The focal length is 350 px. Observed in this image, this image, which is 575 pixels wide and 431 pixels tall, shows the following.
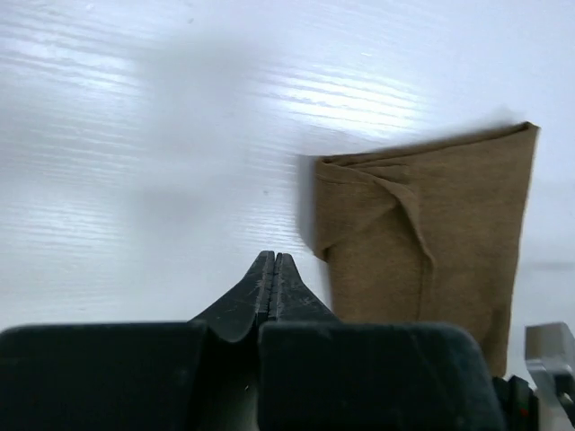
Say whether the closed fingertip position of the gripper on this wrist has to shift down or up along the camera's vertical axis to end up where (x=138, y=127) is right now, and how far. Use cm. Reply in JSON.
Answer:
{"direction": "up", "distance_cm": 6.7}

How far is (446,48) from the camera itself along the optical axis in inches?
8.99

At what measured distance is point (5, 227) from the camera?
0.612 ft

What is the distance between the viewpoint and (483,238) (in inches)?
11.60

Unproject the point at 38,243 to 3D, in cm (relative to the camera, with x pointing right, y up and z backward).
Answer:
(-14.1, -1.3, -19.4)

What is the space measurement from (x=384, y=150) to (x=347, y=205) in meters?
0.046

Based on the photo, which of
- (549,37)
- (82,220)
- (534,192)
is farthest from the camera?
(534,192)

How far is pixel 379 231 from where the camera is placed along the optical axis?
0.258 metres

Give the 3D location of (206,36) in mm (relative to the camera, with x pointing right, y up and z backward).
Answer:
(-44, 98, -185)

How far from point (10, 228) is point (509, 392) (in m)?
0.332

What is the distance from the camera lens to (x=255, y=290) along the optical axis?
100 millimetres

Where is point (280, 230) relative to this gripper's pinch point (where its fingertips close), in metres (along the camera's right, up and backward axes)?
(0.000, 0.010, -0.088)

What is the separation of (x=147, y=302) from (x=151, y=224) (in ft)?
0.177

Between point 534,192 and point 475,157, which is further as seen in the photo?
point 534,192

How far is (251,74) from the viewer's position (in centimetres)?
19.8

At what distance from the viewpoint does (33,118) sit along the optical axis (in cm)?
17.4

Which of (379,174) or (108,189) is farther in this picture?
(379,174)

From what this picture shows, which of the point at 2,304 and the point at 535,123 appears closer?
the point at 2,304

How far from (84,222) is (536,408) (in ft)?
1.017

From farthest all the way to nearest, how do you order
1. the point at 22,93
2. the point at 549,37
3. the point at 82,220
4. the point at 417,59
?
1. the point at 549,37
2. the point at 417,59
3. the point at 82,220
4. the point at 22,93

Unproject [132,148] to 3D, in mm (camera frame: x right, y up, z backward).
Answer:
(-87, 40, -192)

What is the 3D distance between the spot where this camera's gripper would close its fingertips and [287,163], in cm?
9.0

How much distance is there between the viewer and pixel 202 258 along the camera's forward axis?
0.745 ft

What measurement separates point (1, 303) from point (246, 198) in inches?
6.02

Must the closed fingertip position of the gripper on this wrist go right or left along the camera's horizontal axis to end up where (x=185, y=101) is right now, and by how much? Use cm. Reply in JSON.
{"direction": "left", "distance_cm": 5.2}

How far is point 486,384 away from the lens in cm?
3.0

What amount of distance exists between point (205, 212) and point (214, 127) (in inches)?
2.05
